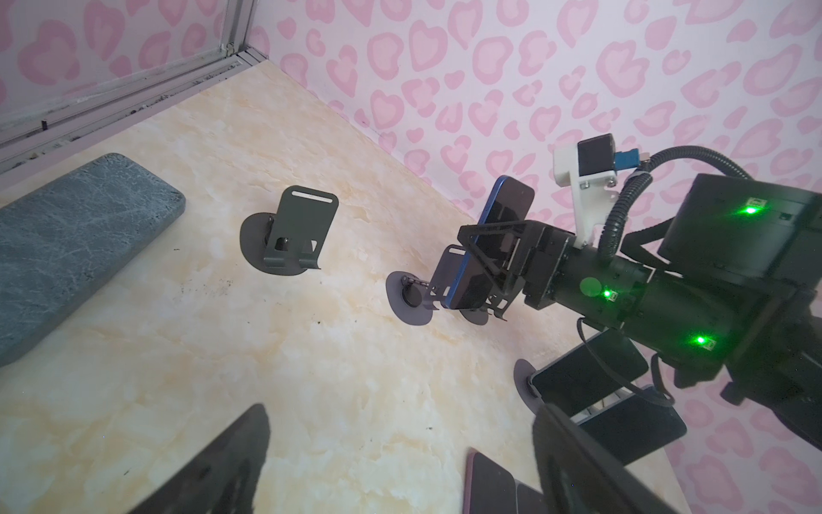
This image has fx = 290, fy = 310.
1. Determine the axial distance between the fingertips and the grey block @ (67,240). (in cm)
Approx. 12.7 cm.
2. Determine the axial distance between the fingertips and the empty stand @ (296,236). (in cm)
Approx. 21.2 cm.
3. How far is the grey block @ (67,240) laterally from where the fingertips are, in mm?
232 mm to the left.
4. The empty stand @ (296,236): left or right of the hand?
Left.
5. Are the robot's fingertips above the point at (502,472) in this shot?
Yes.
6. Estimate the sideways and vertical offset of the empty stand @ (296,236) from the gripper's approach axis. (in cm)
10.3 cm to the left / 2.7 cm down.
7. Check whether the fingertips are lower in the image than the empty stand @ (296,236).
Yes.
